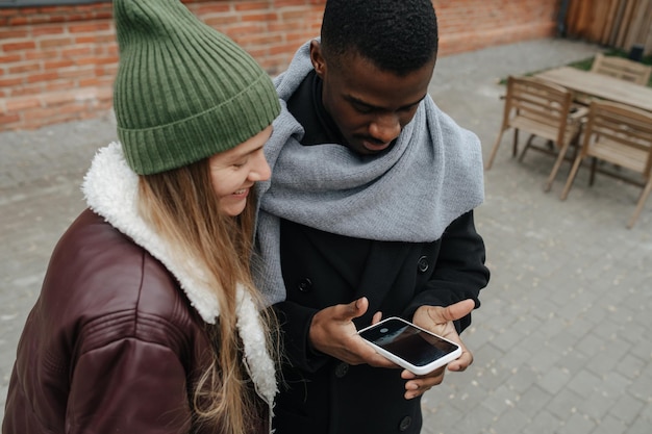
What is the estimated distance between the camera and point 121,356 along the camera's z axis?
1087mm

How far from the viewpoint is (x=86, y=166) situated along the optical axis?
575cm

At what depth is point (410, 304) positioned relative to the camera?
1.72 m

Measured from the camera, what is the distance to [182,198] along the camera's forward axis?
1275 millimetres

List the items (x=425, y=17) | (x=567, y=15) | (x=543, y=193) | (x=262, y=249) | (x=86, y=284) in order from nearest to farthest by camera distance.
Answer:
(x=86, y=284), (x=425, y=17), (x=262, y=249), (x=543, y=193), (x=567, y=15)

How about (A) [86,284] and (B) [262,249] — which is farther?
(B) [262,249]

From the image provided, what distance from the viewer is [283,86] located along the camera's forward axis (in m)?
1.67

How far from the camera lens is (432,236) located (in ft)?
5.22

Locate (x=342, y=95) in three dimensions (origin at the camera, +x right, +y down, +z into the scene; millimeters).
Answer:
(39, -292, 1415)

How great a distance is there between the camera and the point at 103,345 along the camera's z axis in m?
1.08

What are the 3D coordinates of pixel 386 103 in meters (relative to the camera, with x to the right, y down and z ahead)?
(0.14, -0.26, 1.37)

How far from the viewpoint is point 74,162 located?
5.80 m

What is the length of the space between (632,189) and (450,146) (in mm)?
5893

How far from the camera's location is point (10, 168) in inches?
217

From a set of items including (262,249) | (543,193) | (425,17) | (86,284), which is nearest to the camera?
(86,284)

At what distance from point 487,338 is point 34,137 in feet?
15.8

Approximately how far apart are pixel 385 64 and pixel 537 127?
18.7 feet

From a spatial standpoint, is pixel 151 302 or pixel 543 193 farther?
pixel 543 193

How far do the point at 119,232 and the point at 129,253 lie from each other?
0.22ft

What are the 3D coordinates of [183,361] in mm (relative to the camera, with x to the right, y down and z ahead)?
(-290, 295, 1203)

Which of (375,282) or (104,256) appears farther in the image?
(375,282)

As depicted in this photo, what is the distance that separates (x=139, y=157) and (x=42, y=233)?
3.99 m

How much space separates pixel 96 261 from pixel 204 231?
0.24m
